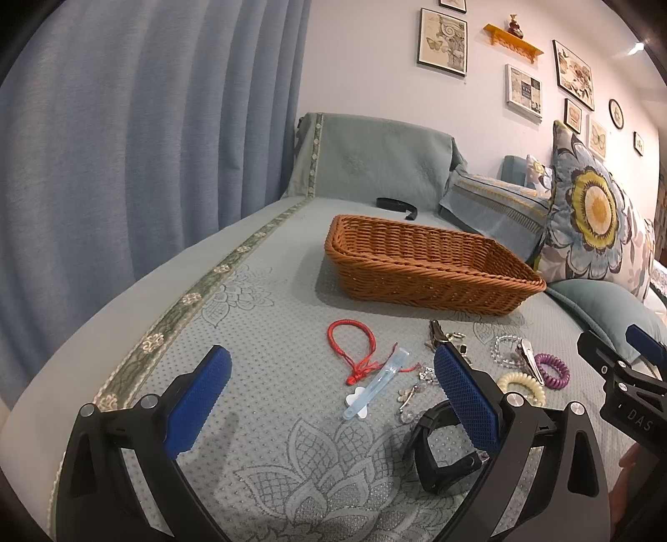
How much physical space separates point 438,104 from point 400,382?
1.50 meters

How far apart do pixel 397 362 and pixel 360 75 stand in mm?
1476

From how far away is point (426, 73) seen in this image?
1040mm

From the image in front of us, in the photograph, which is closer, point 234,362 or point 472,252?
point 234,362

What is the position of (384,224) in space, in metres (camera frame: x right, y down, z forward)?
(0.084, -0.085, 0.410)

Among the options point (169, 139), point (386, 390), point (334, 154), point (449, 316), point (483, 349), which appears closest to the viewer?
point (386, 390)

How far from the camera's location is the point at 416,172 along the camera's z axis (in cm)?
112.6

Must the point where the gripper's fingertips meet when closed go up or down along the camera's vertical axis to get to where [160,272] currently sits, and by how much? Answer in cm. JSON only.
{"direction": "up", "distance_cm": 4.0}

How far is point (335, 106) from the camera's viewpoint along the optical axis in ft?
3.87

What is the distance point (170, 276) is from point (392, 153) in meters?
1.12

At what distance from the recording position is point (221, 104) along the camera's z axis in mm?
532

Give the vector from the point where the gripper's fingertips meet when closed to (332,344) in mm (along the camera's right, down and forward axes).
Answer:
(0, 26, 91)

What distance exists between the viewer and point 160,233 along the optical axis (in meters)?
0.44

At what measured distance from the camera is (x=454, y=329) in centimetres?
25.6

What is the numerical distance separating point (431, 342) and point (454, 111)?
4.793 feet

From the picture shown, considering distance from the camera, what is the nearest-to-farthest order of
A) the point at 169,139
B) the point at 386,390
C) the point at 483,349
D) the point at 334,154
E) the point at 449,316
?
the point at 386,390 → the point at 483,349 → the point at 449,316 → the point at 169,139 → the point at 334,154

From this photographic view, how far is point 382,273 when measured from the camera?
250 mm

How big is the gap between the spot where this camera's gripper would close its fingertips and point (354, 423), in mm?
70

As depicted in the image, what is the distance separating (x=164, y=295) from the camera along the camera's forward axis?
0.27 m

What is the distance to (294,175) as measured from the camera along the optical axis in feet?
3.80

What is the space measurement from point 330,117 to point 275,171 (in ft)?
1.29

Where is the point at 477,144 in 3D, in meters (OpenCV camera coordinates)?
(0.844, -0.770, 1.179)

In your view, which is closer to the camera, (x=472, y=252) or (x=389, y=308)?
(x=389, y=308)

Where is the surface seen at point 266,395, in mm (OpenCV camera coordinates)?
(-48, 86, 167)

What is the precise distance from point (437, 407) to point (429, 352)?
84 millimetres

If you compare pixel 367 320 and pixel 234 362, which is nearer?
pixel 234 362

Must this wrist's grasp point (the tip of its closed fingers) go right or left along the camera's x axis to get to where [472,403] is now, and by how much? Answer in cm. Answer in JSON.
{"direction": "right", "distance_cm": 4.7}
